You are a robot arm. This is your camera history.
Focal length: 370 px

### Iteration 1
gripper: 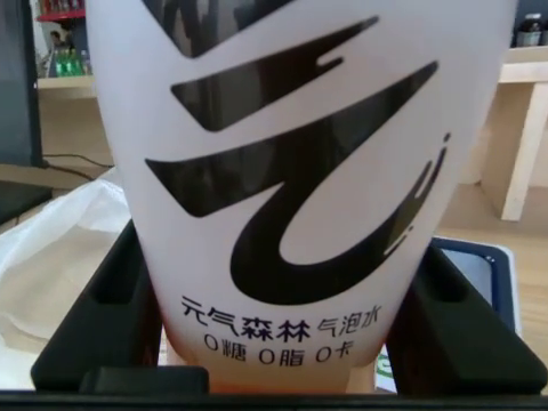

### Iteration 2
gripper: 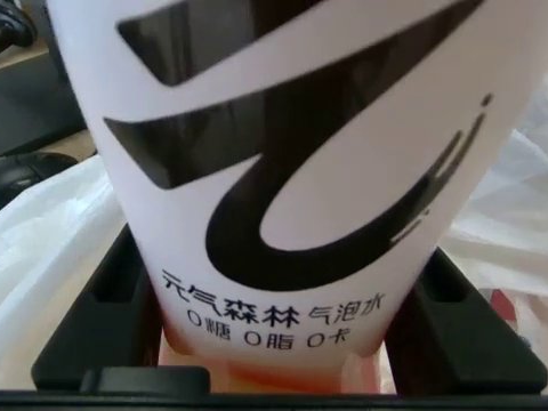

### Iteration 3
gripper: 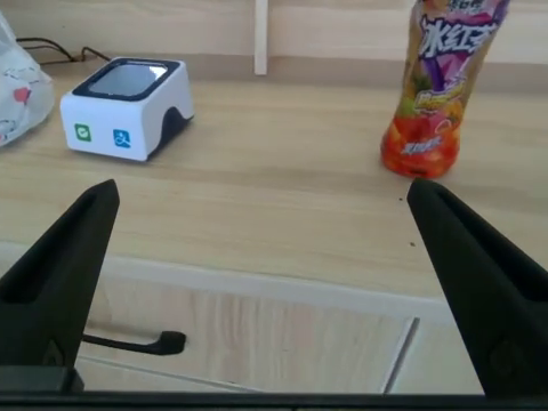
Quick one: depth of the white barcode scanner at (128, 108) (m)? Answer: 0.324
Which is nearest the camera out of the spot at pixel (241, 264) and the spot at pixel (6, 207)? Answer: spot at pixel (241, 264)
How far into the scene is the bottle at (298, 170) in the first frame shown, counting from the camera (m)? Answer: 0.053
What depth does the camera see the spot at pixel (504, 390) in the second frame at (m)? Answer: 0.067
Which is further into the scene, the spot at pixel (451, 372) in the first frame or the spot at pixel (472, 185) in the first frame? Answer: spot at pixel (472, 185) in the first frame
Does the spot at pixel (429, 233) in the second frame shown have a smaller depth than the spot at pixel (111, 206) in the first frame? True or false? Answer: true
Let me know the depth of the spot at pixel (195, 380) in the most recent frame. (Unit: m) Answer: 0.331
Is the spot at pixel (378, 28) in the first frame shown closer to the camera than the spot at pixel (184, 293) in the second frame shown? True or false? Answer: true
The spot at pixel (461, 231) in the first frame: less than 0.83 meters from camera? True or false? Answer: true
